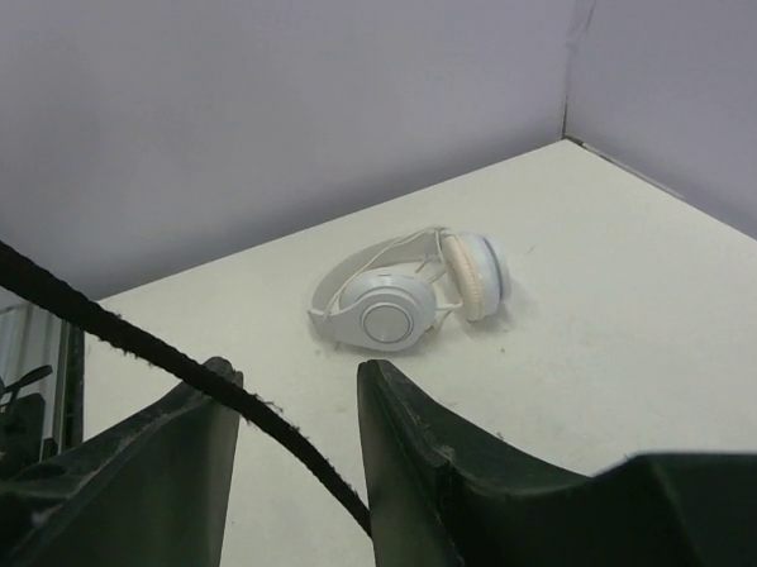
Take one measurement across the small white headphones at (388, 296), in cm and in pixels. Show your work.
True size ≈ 18.7 cm
Edge pixels: (314, 325), (500, 254)
Size in pixels = √((500 - 314)² + (325 - 254)²) = 199 px
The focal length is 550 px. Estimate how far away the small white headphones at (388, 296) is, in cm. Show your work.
Distance = focal length × true size / size in pixels = 550 × 18.7 / 199 = 51.7 cm
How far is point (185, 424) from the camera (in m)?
0.096
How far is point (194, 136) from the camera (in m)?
0.662
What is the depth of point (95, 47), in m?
0.580
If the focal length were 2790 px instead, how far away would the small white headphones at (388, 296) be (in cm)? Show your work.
Distance = focal length × true size / size in pixels = 2790 × 18.7 / 199 = 262.2 cm
